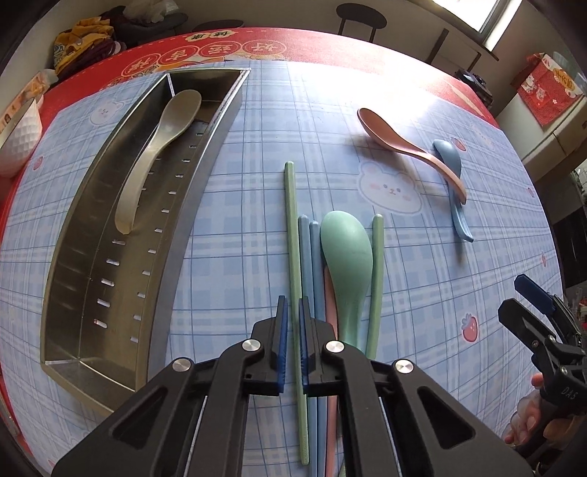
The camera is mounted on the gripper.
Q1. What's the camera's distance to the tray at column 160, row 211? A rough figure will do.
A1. 0.15 m

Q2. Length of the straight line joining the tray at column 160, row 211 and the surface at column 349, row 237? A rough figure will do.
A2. 0.14 m

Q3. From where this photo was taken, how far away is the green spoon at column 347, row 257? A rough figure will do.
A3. 0.14 m

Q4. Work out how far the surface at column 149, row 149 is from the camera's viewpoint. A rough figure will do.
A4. 0.15 m

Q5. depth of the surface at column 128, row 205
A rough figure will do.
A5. 0.13 m

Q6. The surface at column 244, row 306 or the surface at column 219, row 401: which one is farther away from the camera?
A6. the surface at column 244, row 306

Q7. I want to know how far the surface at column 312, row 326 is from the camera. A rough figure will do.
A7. 0.09 m

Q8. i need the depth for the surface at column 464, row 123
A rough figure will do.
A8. 0.27 m

